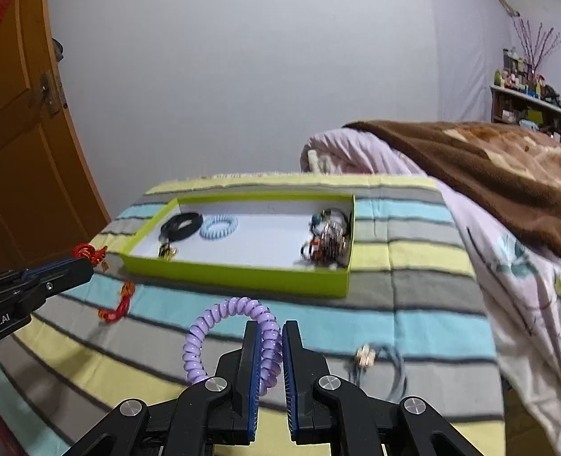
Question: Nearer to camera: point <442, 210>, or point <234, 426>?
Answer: Point <234, 426>, I think.

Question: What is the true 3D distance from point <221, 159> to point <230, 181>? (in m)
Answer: It's about 0.911 m.

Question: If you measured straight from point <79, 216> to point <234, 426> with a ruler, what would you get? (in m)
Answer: Just about 1.250 m.

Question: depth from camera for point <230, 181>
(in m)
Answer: 0.524 m, roughly.

